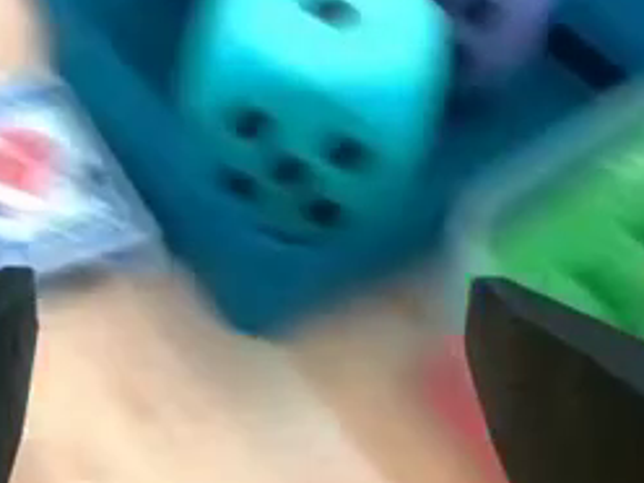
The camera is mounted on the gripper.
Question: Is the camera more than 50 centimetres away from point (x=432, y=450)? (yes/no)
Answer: No

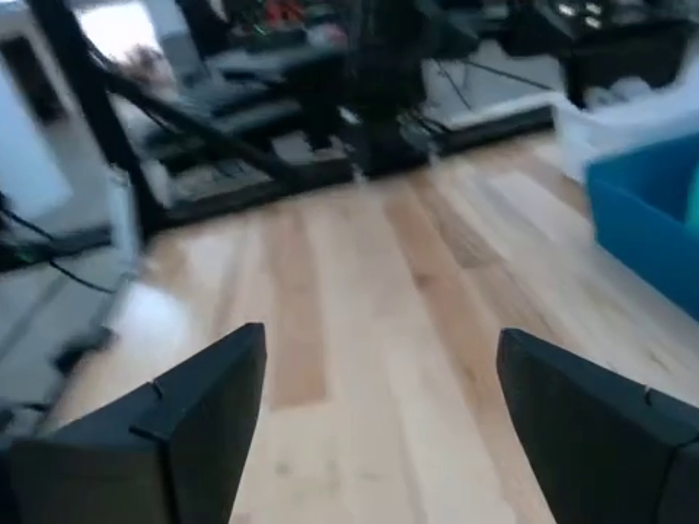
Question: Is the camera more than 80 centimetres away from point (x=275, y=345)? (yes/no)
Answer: No

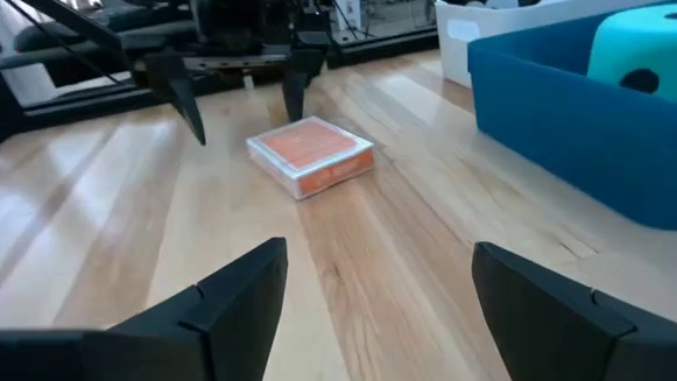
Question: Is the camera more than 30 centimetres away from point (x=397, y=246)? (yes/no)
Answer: No

